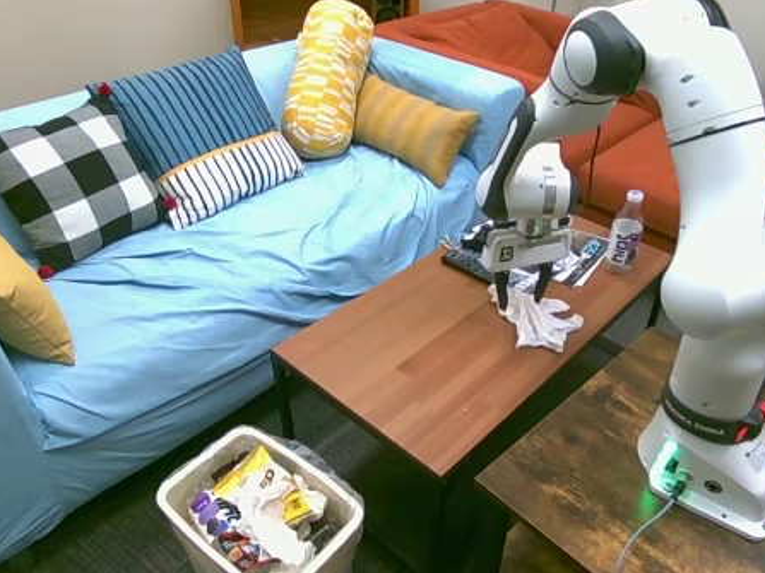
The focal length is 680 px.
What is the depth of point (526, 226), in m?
1.314
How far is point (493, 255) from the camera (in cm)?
132.1
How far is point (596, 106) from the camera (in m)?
1.005
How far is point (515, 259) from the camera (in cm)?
134.9
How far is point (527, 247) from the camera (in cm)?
135.5
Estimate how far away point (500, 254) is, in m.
1.327
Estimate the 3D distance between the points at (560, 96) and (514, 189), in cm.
20.1
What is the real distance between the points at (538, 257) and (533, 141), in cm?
34.9
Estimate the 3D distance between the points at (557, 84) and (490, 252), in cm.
39.2
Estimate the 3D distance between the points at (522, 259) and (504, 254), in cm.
5.0
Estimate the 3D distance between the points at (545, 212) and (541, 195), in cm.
3.5
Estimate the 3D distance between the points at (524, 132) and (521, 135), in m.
0.010
